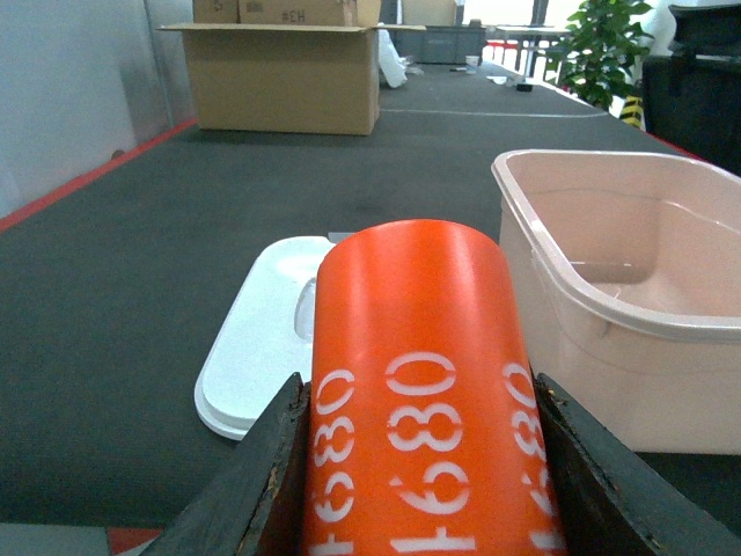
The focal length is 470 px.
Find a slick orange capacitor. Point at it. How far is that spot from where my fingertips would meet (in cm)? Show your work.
Where the fingertips would meet: at (418, 393), depth ≈ 10.0 cm
Slick orange capacitor: at (418, 381), depth ≈ 7.6 cm
Ahead = object depth - fingertip depth = 7.6 - 10.0 = -2.4 cm
Right of the fingertips ≈ -0.2 cm
Down from the fingertips ≈ -0.7 cm
Total distance = √(ahead² + right² + down²) = √((-2.4)² + (-0.2)² + (-0.7)²) = 2.5 cm
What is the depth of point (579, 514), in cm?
7.3
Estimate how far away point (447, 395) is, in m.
0.07
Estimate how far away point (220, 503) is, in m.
0.06
